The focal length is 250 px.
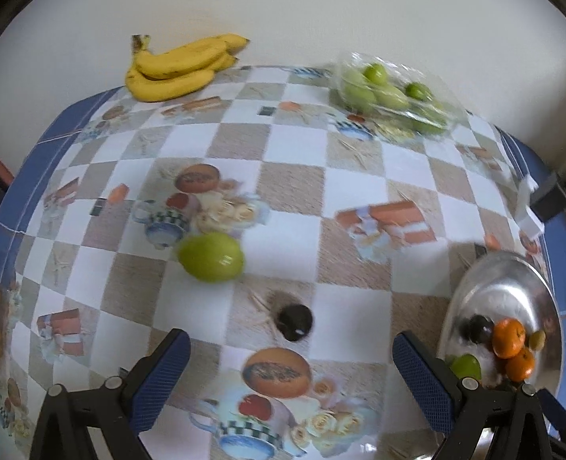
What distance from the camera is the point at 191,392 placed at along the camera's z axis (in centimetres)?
14.7

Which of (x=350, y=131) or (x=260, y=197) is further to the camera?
(x=350, y=131)

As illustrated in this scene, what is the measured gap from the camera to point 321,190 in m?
0.231

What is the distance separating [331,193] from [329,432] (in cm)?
20.8

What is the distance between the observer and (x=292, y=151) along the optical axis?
0.837 ft

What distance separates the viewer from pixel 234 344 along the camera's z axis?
0.168m

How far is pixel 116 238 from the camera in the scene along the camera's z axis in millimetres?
211

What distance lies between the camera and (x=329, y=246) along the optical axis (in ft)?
0.671

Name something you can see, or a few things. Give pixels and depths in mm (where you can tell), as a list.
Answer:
- green fruit [211,257]: 167 mm
- plate [512,285]
- dark plum [294,321]: 157 mm

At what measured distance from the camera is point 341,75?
0.892 ft

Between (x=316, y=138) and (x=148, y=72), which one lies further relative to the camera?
(x=148, y=72)

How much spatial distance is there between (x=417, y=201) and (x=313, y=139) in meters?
0.132

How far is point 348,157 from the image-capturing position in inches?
9.93

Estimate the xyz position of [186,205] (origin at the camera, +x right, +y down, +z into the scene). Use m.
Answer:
(-0.094, -0.026, 0.226)

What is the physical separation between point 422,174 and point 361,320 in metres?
0.184

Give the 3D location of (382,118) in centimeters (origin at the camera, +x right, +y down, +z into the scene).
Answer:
(13.3, -15.5, 28.9)

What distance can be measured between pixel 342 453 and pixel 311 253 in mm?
170

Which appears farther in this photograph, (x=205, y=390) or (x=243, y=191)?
(x=243, y=191)
